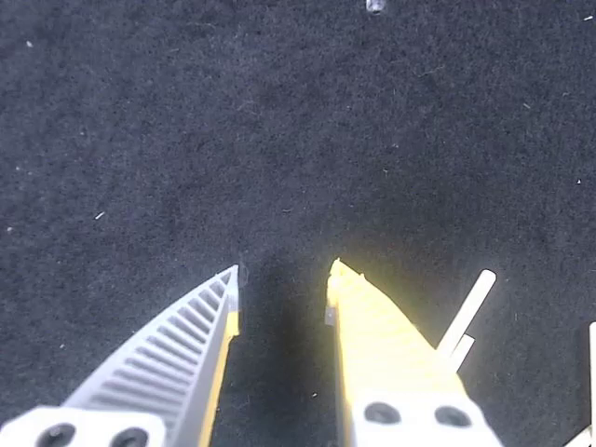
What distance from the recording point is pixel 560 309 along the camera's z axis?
0.174 m

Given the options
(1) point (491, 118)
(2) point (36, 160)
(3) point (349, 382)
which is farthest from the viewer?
(1) point (491, 118)

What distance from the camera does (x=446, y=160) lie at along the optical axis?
159 millimetres

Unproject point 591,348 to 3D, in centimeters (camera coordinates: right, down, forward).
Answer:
(12.9, 5.5, 17.9)

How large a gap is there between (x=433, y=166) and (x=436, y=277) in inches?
1.66

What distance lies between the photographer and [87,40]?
12.8 cm

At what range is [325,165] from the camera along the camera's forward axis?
14.8cm

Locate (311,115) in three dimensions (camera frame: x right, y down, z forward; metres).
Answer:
(0.008, -0.035, 0.146)

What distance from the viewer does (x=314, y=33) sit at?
0.144 meters

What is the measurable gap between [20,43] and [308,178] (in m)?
0.097

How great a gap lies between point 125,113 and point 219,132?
0.029 meters

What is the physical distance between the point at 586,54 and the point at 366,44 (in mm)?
95

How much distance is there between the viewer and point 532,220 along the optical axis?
16.9 cm

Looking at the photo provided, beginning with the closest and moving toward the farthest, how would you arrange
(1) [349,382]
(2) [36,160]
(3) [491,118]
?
(1) [349,382]
(2) [36,160]
(3) [491,118]

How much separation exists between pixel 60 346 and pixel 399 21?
0.157m

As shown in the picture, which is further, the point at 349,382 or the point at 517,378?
the point at 517,378

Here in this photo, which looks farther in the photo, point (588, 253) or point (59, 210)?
point (588, 253)

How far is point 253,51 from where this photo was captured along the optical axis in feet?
0.459

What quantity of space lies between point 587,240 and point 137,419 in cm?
18.3

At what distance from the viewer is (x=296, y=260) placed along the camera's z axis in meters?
0.149

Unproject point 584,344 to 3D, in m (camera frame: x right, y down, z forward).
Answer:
(0.125, 0.053, 0.178)

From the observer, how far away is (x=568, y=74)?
168mm
